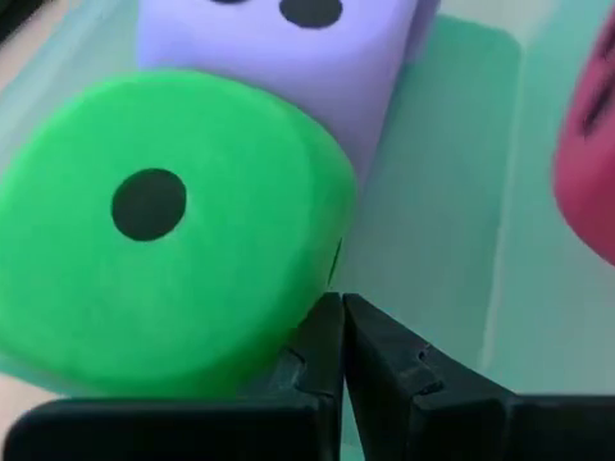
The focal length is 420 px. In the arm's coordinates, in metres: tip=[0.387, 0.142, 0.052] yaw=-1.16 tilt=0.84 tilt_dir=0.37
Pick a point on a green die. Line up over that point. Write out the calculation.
Green die: at (155, 231)
Going straight down, the gripper lands at: (322, 350)
Offset right in the image ≈ -0.042 m
Offset up in the image ≈ 0.009 m
Image right, in the arm's axes = (cos(yaw), sin(yaw)) = (cos(-1.16), sin(-1.16)) = (0.399, -0.917)
Image up, in the arm's axes = (-sin(yaw), cos(yaw)) = (0.917, 0.399)
Move = offset right × image right + offset up × image up = -0.042 × (0.399, -0.917) + 0.009 × (0.917, 0.399) = (-0.009, 0.042) m
Goal = tip + move = (0.387, 0.142) + (-0.009, 0.042) = (0.378, 0.184) m
Distance to move = √((-0.009)² + 0.042²) = 0.043 m
Lined up already (within 0.02 m)? 0.043 ≥ 0.02, so no
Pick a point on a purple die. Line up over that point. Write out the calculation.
Purple die: at (286, 51)
Going straight down, the gripper lands at: (322, 350)
Offset right in the image ≈ -0.014 m
Offset up in the image ≈ 0.065 m
Image right, in the arm's axes = (cos(yaw), sin(yaw)) = (cos(-1.16), sin(-1.16)) = (0.399, -0.917)
Image up, in the arm's axes = (-sin(yaw), cos(yaw)) = (0.917, 0.399)
Move = offset right × image right + offset up × image up = -0.014 × (0.399, -0.917) + 0.065 × (0.917, 0.399) = (0.054, 0.039) m
Goal = tip + move = (0.387, 0.142) + (0.054, 0.039) = (0.441, 0.181) m
Distance to move = √(0.054² + 0.039²) = 0.067 m
Lined up already (within 0.02 m)? 0.067 ≥ 0.02, so no
